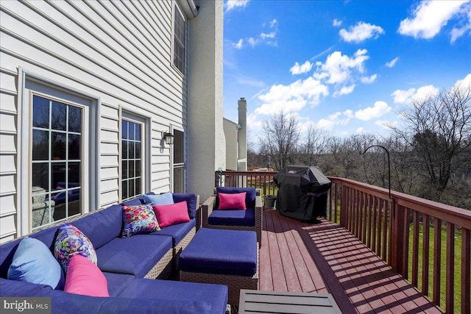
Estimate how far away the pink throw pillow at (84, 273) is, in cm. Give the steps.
Opposite edges: (65, 283), (107, 283)
Physical size ≈ 24.7 cm
Apparent size = 107 − 65 = 42 px
Focal length ≈ 210 px
Distance = focal length × physical size ÷ apparent size = 210 × 24.7 ÷ 42 = 123.5 cm
